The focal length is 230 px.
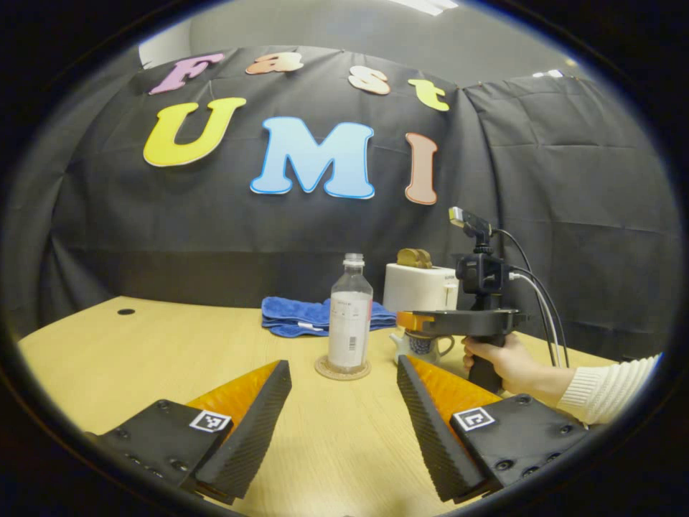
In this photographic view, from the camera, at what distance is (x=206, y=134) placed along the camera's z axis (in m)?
0.528

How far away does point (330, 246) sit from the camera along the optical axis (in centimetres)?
65.0

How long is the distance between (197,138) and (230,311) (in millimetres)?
617

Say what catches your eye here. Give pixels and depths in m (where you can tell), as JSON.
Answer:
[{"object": "pale wooden table", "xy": [166, 345], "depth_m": 0.308}, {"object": "cream knit sleeve", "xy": [607, 388]}, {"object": "round woven coaster", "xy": [342, 370], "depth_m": 0.309}]

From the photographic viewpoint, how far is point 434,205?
2.382ft

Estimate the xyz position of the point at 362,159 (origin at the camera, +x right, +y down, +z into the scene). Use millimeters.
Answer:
(58, -359, 666)

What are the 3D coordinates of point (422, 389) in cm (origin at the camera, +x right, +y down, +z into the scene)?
(3.8, 7.1, 8.8)

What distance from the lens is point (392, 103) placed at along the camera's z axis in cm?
69.6

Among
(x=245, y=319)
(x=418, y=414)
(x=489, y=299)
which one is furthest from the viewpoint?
(x=245, y=319)

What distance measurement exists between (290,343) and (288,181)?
48.2 centimetres

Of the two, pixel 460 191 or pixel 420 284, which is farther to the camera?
pixel 460 191

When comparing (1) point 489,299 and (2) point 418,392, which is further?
(1) point 489,299

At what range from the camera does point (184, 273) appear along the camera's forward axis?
550mm

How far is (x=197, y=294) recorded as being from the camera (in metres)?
0.561

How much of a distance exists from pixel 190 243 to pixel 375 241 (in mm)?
549

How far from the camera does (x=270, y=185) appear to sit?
0.593 meters

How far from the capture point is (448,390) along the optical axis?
0.085 meters

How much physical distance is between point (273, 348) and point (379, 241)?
45.9 cm
